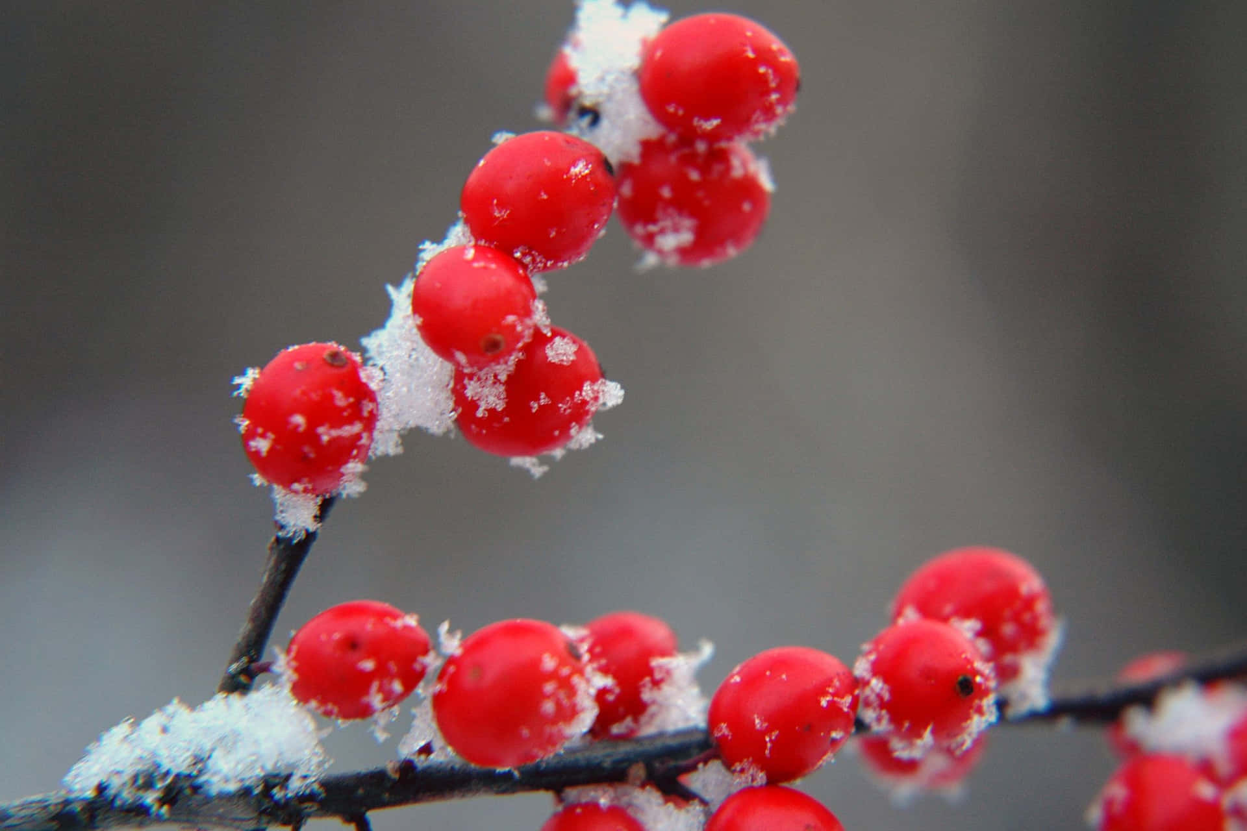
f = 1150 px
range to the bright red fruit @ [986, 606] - 6 centimetres.
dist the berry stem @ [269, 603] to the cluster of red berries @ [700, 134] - 3 centimetres.
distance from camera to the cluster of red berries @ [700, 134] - 5 centimetres.
